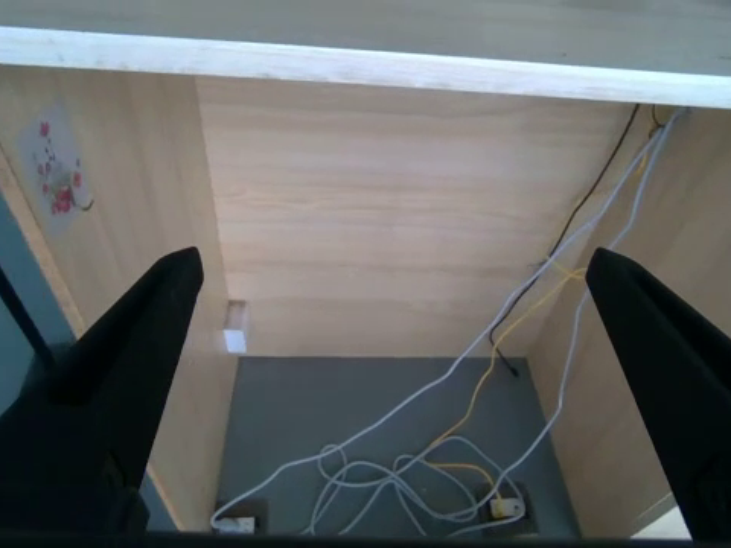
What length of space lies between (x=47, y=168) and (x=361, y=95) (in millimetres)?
517

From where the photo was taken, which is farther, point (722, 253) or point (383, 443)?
point (383, 443)

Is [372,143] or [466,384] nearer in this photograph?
[372,143]

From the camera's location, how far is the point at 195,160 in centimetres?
76.4

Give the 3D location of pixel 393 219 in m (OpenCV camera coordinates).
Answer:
(0.052, -0.098, 0.954)

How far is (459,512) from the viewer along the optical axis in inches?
40.42

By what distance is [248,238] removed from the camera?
3.133ft

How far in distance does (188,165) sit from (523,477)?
90.5 centimetres

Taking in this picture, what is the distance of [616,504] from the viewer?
0.924 m

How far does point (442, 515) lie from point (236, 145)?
80.1cm

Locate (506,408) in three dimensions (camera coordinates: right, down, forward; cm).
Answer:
(32.3, 31.2, 117.6)

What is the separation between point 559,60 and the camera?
272 mm

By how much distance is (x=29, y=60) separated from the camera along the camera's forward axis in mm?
254

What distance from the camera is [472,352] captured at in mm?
1246

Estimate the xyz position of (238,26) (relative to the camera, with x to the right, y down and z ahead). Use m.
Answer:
(-0.065, -0.126, 0.264)

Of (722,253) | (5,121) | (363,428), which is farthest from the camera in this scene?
(363,428)

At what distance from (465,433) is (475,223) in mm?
474

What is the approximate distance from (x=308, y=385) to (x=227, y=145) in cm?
58.9

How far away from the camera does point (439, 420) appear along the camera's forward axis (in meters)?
1.144

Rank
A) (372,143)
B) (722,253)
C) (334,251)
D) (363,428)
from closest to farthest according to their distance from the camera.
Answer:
(722,253) < (372,143) < (334,251) < (363,428)

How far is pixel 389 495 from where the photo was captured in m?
1.035

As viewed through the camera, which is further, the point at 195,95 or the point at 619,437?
the point at 619,437

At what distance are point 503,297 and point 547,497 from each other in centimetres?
42.6
